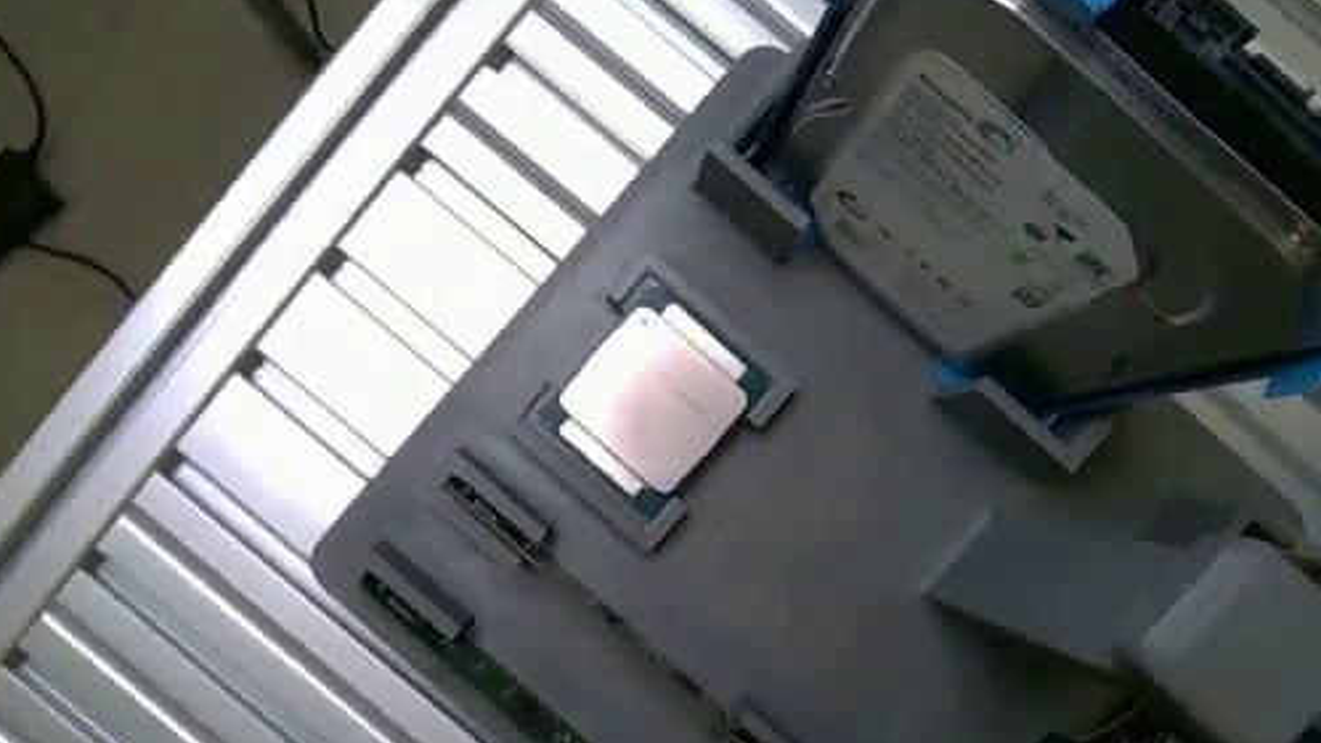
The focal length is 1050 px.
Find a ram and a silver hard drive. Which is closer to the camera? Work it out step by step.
Ram: at (537, 707), depth ~ 31.2 cm
Silver hard drive: at (1014, 184), depth ~ 19.8 cm
Comparison: 19.8 < 31.2
Closer: silver hard drive
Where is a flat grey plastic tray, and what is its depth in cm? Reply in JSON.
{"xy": [855, 582], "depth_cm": 30.7}
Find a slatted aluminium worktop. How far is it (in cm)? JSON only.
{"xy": [401, 285], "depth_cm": 31.7}
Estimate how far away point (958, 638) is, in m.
0.31
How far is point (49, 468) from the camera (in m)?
0.32
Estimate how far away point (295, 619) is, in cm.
32.3
